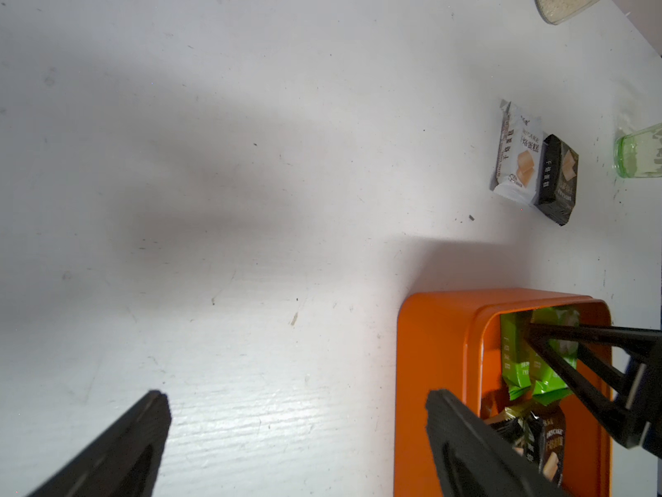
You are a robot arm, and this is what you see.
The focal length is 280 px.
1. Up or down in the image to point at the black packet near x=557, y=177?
up
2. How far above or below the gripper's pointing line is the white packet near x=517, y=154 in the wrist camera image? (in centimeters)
up 4.0
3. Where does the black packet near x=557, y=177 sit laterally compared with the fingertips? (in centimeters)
right 26.8
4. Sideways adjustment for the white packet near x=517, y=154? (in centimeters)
right 20.2
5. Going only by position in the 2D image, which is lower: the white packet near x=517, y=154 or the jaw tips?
the jaw tips
